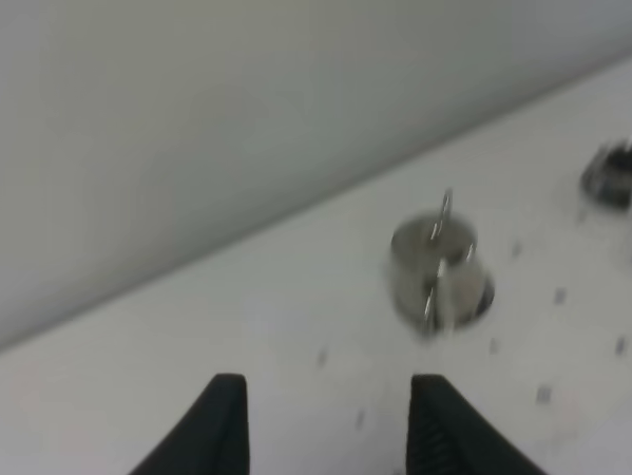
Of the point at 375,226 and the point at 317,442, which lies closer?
the point at 317,442

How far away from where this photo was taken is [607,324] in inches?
19.78

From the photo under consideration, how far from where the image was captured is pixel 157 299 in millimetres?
647

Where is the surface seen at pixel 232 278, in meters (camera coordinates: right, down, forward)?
(-0.084, 0.041, 0.646)

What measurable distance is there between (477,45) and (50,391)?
574mm

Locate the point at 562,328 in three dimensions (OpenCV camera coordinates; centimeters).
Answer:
(19.4, 7.2, 50.8)

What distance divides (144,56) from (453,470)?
20.32 inches

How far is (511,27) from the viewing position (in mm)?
741

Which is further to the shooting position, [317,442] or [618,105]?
[618,105]

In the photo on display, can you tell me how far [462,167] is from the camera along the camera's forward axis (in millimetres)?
704

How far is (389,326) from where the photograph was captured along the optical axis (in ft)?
1.791

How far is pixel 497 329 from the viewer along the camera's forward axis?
0.521 meters

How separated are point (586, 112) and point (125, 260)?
1.748 ft

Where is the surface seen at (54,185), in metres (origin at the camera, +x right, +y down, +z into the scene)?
(-0.233, -0.046, 0.574)

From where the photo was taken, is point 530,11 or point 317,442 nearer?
point 317,442

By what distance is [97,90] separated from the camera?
543 millimetres

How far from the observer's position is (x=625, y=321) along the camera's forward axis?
1.644ft

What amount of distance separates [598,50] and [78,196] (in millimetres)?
665

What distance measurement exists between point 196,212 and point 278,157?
0.103 m

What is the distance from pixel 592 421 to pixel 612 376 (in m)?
0.043

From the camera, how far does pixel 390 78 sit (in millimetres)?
698
